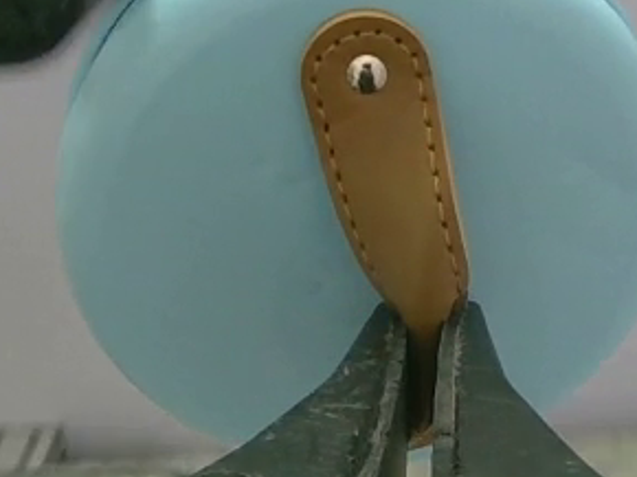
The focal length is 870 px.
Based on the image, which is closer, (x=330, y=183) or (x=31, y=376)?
(x=330, y=183)

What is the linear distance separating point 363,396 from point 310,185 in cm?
4.3

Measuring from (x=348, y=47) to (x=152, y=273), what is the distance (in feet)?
0.167

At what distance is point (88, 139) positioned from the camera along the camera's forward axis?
135 mm

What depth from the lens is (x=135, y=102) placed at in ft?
0.427

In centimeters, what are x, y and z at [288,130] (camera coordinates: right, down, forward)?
(-0.4, -1.6, 13.0)

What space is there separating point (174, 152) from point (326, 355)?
4.4cm

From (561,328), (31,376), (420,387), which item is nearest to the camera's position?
(420,387)

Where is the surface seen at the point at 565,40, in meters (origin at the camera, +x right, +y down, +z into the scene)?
(0.037, -0.030, 0.125)

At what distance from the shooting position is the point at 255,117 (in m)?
0.130

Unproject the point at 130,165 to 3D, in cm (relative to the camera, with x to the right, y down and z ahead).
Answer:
(-2.8, -1.1, 13.5)

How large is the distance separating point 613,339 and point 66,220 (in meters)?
0.095

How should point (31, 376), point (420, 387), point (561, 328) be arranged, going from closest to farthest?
point (420, 387) < point (561, 328) < point (31, 376)

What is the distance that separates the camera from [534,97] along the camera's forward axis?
0.128m

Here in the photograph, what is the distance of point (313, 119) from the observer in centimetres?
12.7

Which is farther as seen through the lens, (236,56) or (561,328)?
(561,328)

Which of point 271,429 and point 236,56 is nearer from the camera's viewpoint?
point 271,429

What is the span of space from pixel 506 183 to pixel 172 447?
2.241 feet

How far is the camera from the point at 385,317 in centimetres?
13.4

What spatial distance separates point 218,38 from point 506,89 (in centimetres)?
4.2

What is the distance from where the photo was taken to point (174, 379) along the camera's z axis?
15.8 centimetres

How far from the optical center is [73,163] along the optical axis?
5.43 inches

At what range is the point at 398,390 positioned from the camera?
4.17 inches
